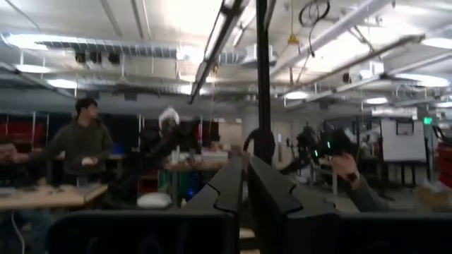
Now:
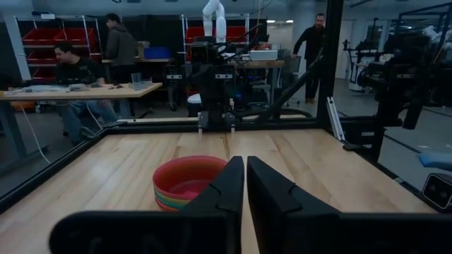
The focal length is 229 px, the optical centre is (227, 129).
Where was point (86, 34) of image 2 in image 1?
[33, 130]
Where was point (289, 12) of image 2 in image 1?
[237, 114]
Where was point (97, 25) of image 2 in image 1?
[48, 120]
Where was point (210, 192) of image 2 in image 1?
on the gripper
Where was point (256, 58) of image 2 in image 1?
[207, 161]
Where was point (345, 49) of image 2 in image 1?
[288, 145]
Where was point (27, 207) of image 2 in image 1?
out of view
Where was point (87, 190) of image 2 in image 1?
out of view
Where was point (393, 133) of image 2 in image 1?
hidden
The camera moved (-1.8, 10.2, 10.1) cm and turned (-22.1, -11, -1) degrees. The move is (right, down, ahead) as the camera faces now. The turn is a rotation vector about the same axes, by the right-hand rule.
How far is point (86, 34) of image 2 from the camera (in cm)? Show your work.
Same point in image 1: (33, 130)
Lens distortion: small
Without the rotation = (33, 130) rotated by (22.1, 11, 1) degrees = (89, 40)
Disparity in y = 40 - 34 = 6 px, too small to triangulate
Estimated depth ~ 490.7 cm
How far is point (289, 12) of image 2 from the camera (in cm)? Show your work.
Same point in image 1: (237, 114)
Lens distortion: small
Without the rotation = (237, 114) rotated by (22.1, 11, 1) degrees = (287, 16)
Disparity in y = 16 - 12 = 4 px, too small to triangulate
Estimated depth ~ 470.1 cm
